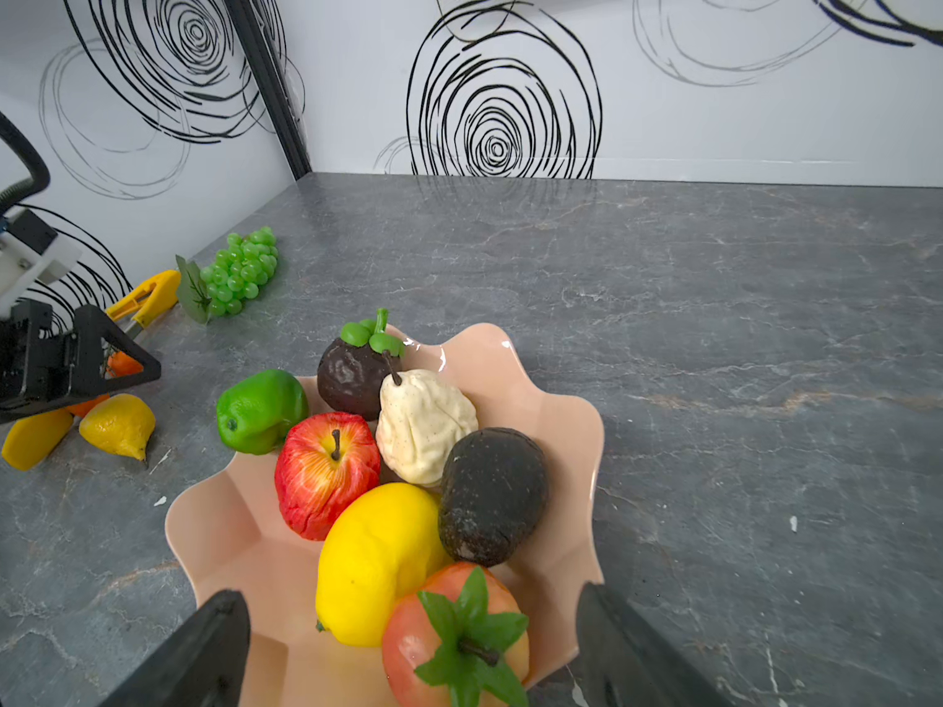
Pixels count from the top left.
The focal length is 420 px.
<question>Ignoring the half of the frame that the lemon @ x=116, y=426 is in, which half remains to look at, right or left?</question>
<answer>right</answer>
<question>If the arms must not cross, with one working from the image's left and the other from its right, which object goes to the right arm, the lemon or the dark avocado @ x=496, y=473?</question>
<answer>the dark avocado</answer>
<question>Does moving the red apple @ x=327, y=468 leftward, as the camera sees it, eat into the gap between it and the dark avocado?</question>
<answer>no</answer>
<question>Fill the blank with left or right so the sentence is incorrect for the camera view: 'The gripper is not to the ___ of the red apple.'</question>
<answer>right</answer>
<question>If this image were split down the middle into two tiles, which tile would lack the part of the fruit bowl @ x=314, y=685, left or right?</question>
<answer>right</answer>
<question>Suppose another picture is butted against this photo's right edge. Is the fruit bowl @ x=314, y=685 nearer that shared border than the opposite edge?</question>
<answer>no</answer>
